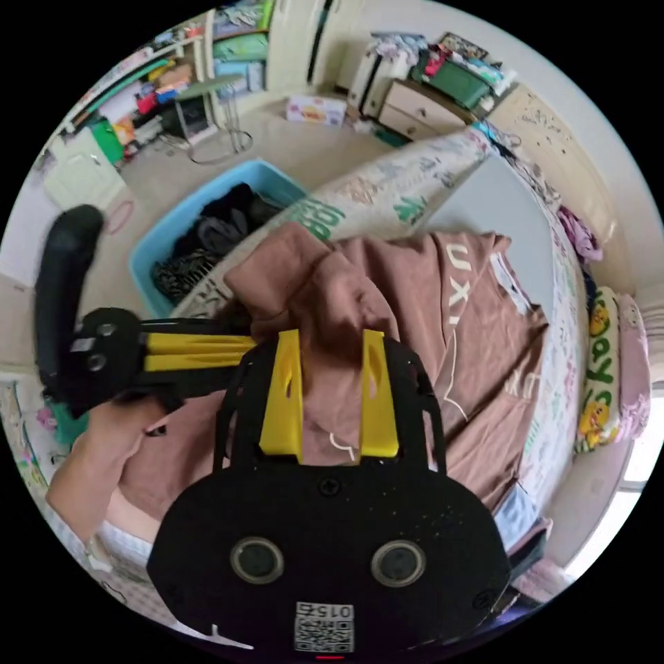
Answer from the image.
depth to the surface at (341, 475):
48 millimeters
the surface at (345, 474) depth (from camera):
48 millimeters
